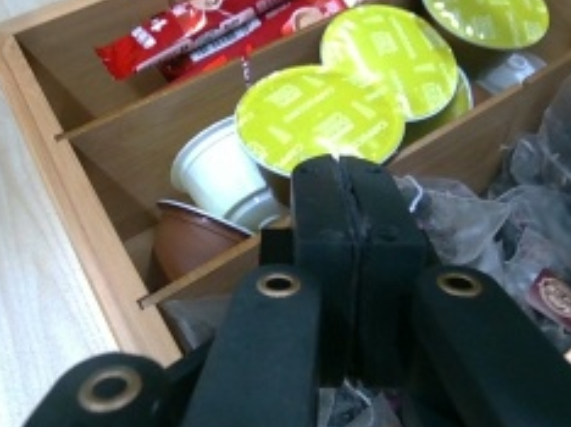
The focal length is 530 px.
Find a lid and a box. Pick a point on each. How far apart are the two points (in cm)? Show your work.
Lid: pixel (311, 115), depth: about 16.4 cm
Box: pixel (108, 128), depth: about 17.9 cm
Difference across the image: about 6.8 cm
Depth difference = 17.9 - 16.4 = 1.5 cm
Total distance = sqrt(difference across the image^2 + depth difference^2) = sqrt(6.8^2 + 1.5^2) = 7.0 cm
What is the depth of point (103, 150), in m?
0.183
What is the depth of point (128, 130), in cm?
18.4
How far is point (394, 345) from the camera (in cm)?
7.9
